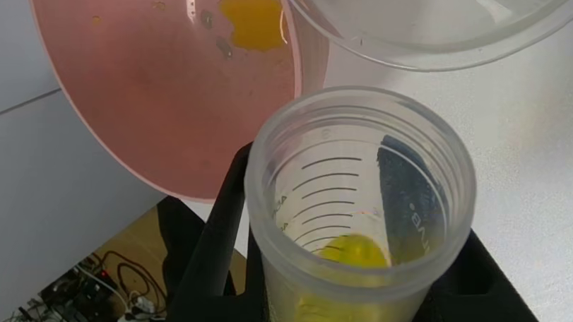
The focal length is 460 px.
The surface at (509, 252) and the surface at (126, 265): distance?
Answer:
2.238 metres
How far does the camera sit from the surface at (520, 3)?
Answer:
0.181 metres
Next, the distance between the surface at (520, 3) and the surface at (152, 303).
Answer:
2.361 metres
What's the depth of the surface at (169, 74) in this frame?
Answer:
0.262 metres
what is distance of the surface at (126, 265) to the camera
Answer:
2.230 metres
What depth would a depth sensor at the camera report for the surface at (569, 290)?
Answer:
0.225 metres
What depth does the camera see the surface at (509, 252) at?
Answer:
0.234 metres
